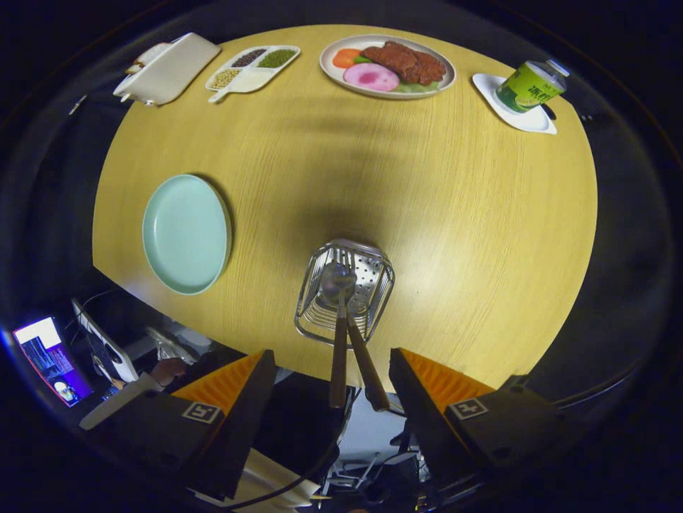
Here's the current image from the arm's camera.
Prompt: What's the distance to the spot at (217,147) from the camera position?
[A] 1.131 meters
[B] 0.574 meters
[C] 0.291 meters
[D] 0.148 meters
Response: [C]

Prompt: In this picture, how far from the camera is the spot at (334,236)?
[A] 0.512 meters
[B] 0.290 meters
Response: [B]

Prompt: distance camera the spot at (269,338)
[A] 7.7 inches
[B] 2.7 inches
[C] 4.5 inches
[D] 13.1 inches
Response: [D]

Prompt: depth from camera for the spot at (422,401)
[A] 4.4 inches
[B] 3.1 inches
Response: [B]

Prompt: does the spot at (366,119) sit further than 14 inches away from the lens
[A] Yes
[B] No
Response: [B]

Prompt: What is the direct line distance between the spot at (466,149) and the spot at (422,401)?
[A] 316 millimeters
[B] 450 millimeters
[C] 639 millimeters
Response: [A]

